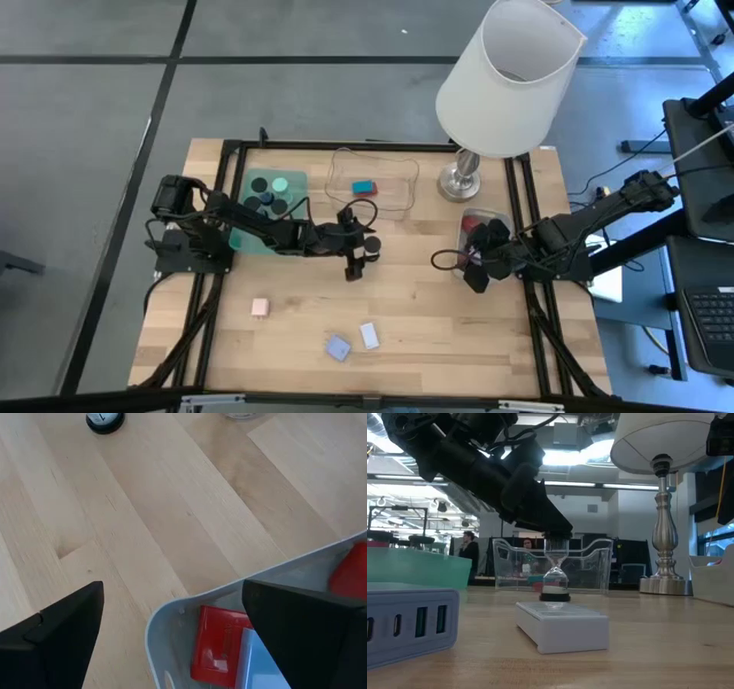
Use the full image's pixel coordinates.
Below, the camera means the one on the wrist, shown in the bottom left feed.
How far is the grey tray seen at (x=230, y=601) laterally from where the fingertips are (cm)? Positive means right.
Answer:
5.8
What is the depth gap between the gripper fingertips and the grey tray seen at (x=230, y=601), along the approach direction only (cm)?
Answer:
9.4
